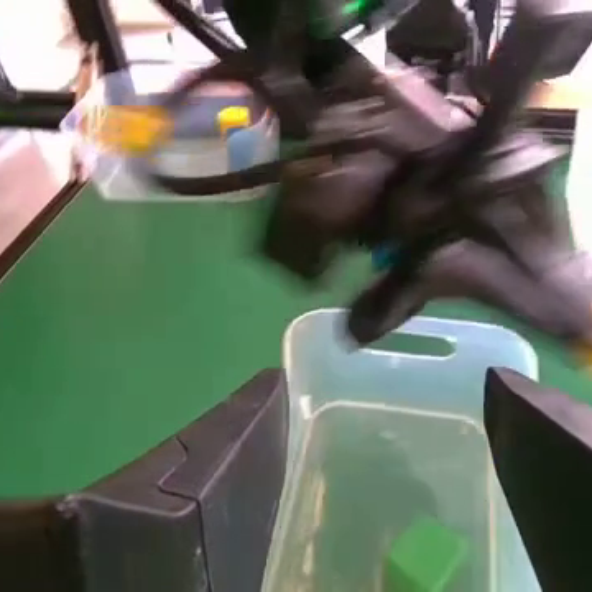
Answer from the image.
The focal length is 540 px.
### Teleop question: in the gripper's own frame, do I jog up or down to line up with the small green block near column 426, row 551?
down

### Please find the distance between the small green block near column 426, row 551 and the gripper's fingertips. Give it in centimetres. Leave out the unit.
18.8

